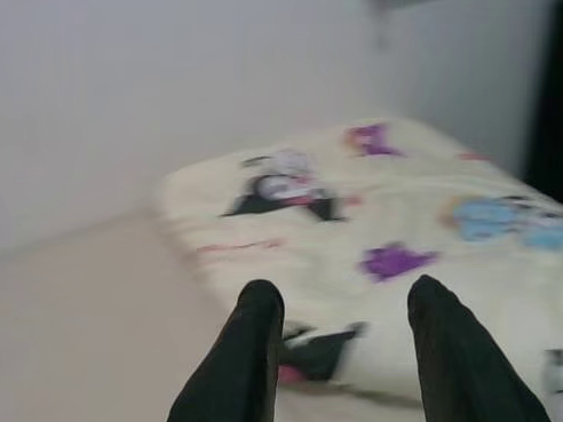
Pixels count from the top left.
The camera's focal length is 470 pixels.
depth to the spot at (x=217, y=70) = 0.890 meters
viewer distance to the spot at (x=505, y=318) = 0.484 meters
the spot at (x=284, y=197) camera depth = 0.845 meters
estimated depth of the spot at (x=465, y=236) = 0.716 meters
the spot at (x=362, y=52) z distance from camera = 0.984 meters
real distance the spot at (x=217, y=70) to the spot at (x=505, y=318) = 0.659 meters
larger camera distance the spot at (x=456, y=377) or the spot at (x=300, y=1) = The spot at (x=300, y=1)
